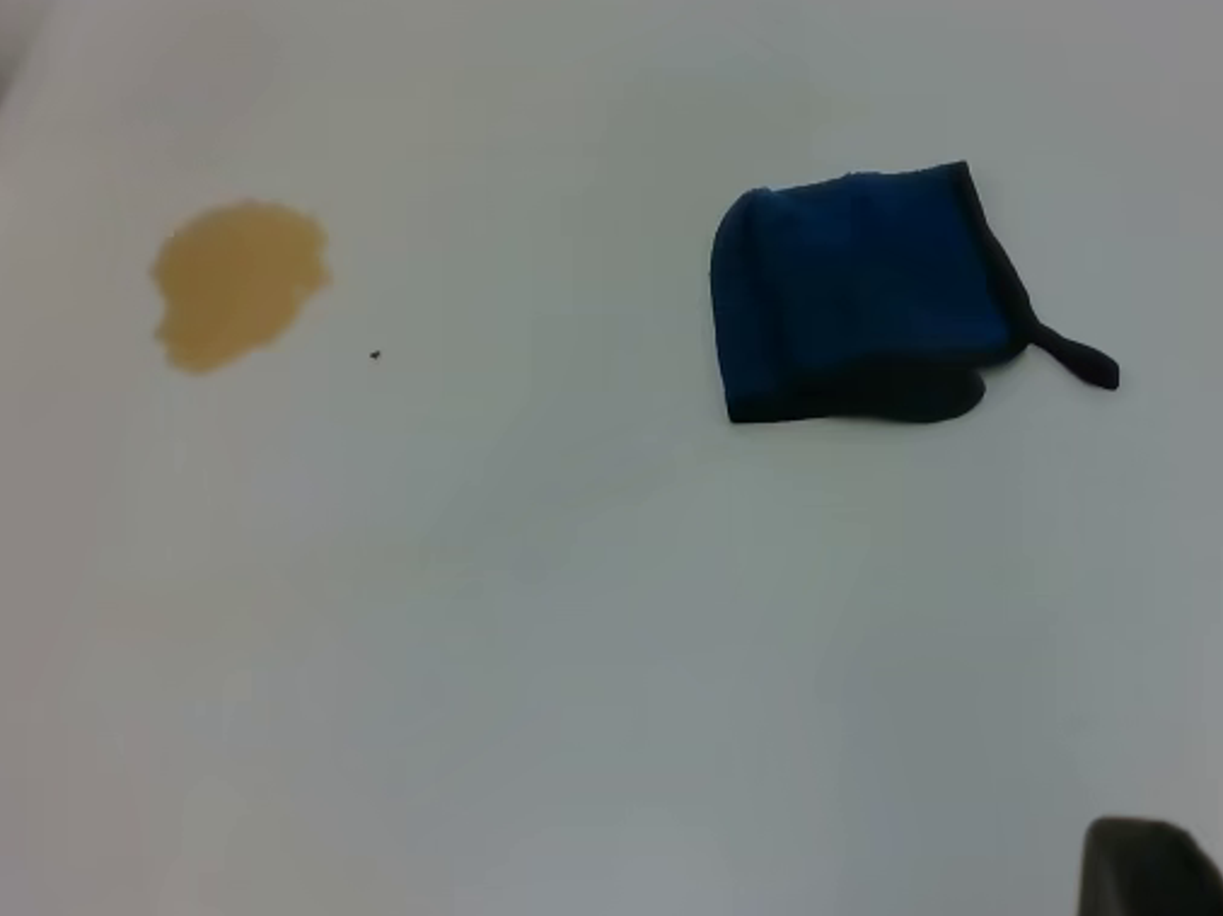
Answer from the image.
Q1. Which of the blue rag or the stain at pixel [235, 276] would come nearer the other if slid rightward in the camera's view?
A1. The stain

Q2. If the camera panned right, would the stain's distance from the centre of the view grow?
A2. Yes

Q3. If the camera had to dodge the blue rag, which way should it dodge, left or right?
A3. Left

